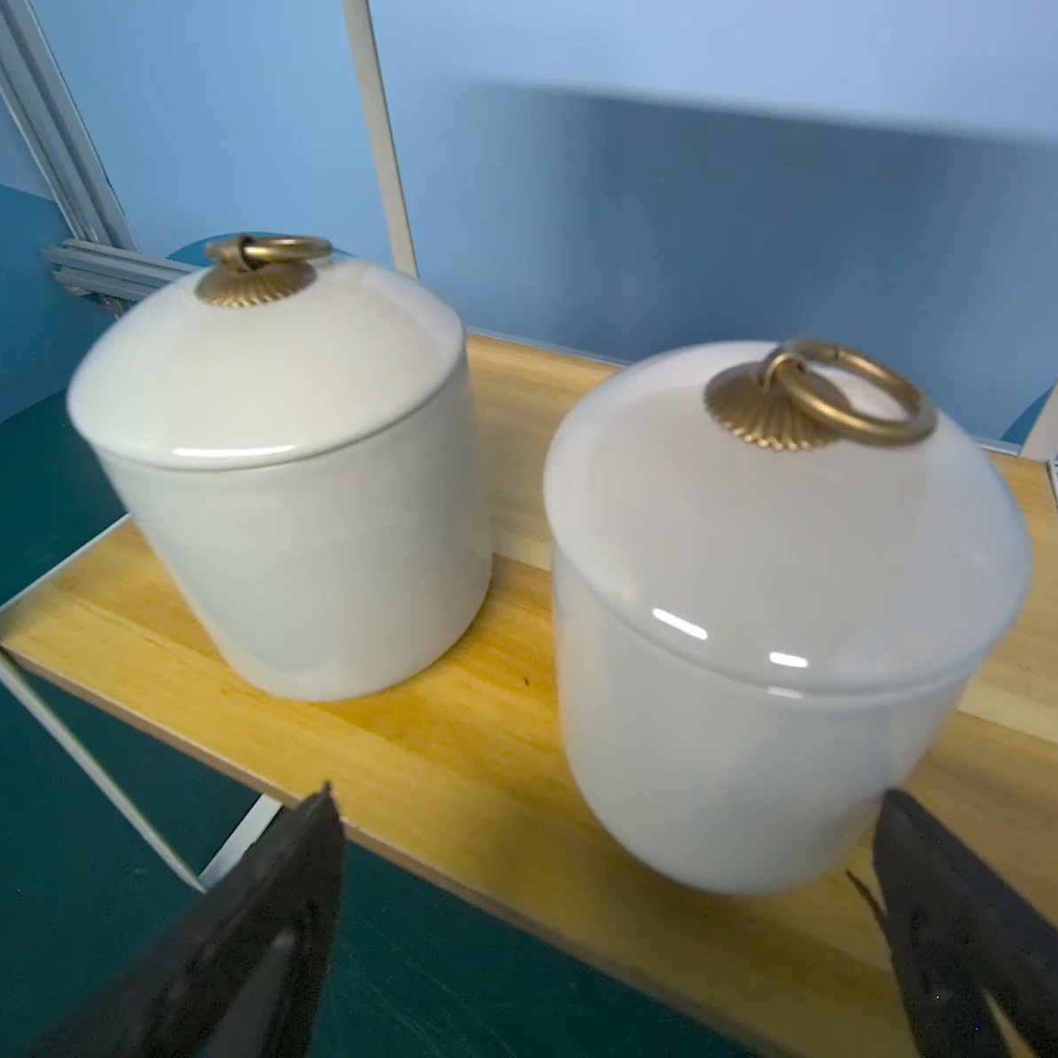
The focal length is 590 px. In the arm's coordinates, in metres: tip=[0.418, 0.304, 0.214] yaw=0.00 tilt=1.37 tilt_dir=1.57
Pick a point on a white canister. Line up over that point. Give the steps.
White canister: pixel (791, 541)
Going straight down, the gripper lands at: (591, 946)
Error right in the picture ≈ 0.028 m
Error up in the picture ≈ 0.022 m
Picture right, in the arm's axes = (cos(yaw), sin(yaw)) = (cos(0.00), sin(0.00)) = (1.000, 0.000)
Picture up, in the arm's axes = (-sin(yaw), cos(yaw)) = (0.000, 1.000)
Move = error right × picture right + error up × picture up = 0.028 × (1.000, 0.000) + 0.022 × (0.000, 1.000) = (0.028, 0.022) m
Target = tip + move = (0.418, 0.304) + (0.028, 0.022) = (0.446, 0.326) m
Distance to move = √(0.028² + 0.022²) = 0.036 m
Lined up to begin with (within 0.02 m)? 0.036 ≥ 0.02, so no
